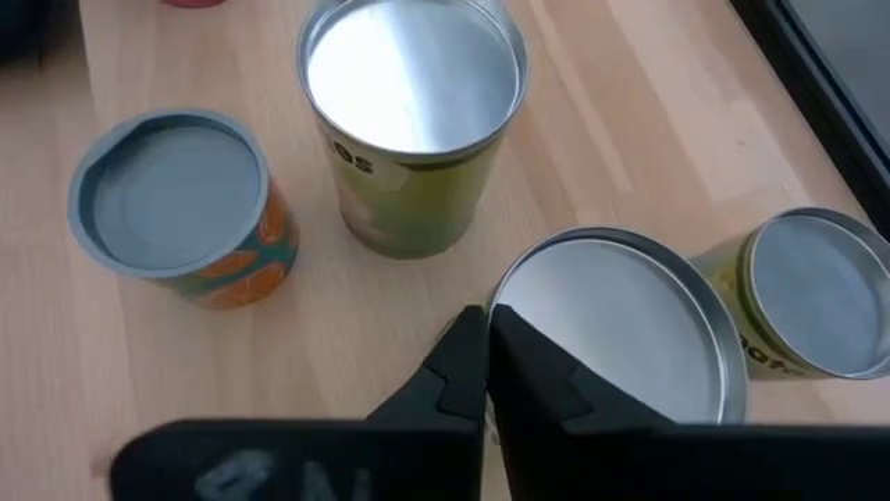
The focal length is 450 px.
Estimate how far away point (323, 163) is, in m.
0.225
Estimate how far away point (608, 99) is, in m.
0.309
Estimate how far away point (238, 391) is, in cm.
18.7
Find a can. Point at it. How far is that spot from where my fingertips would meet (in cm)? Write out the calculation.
Where the fingertips would meet: pixel (486, 327), depth ≈ 10.9 cm
Can: pixel (181, 217), depth ≈ 15.8 cm
Forward = object depth − fingertip depth = 15.8 − 10.9 = 4.9 cm
Right of the fingertips ≈ -10.3 cm
Down from the fingertips ≈ -3.0 cm
Straight-line distance = √(forward² + right² + down²) = √(4.9² + (-10.3)² + (-3.0)²) = 11.8 cm
